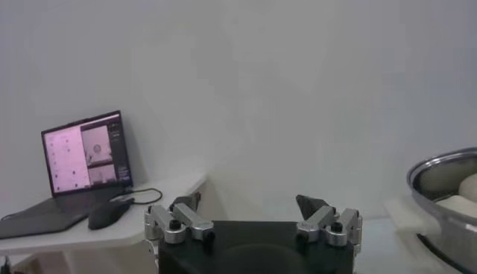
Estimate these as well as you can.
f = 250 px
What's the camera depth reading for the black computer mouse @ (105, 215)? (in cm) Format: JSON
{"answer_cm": 52.9}
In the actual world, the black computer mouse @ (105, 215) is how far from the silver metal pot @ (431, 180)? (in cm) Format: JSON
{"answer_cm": 63.7}
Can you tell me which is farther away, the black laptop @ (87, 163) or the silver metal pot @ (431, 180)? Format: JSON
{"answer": "black laptop"}
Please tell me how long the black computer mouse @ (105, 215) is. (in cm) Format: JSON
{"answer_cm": 11.4}
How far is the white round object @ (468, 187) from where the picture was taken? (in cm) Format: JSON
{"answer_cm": 39.7}
